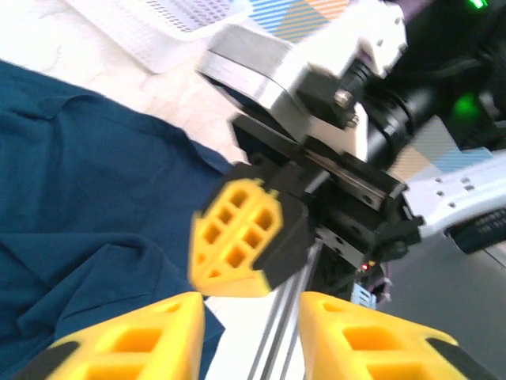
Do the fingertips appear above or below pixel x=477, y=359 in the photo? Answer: In the photo, the fingertips are above pixel x=477, y=359.
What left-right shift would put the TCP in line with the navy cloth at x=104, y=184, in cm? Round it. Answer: It's 17cm left.
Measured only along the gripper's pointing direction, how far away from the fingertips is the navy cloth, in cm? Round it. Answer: About 26cm.
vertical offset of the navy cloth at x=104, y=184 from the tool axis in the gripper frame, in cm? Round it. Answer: It's 8cm down in the gripper's frame.
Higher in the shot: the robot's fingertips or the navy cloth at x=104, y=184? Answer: In the shot, the navy cloth at x=104, y=184 appears higher than the robot's fingertips.
